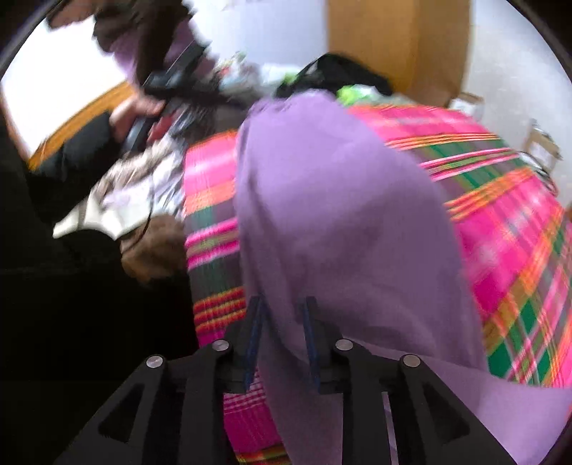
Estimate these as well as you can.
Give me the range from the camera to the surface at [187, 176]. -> 11.3 in
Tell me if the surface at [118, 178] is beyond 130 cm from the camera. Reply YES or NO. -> NO
